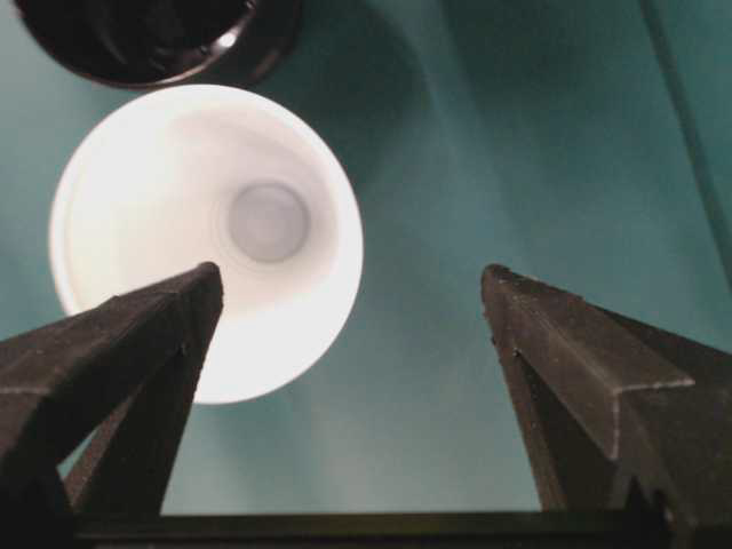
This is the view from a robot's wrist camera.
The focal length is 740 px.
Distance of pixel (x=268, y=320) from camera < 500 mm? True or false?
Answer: True
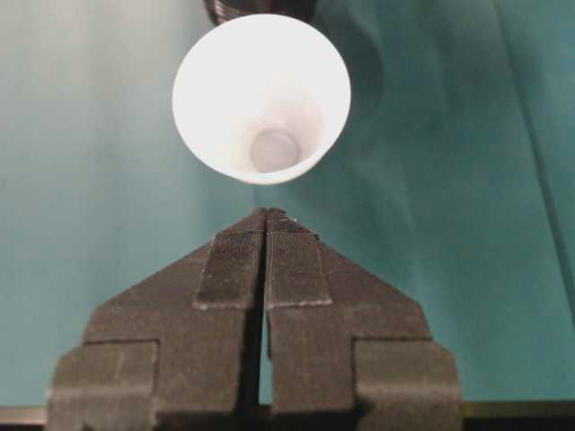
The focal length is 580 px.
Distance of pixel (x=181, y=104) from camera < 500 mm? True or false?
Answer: True
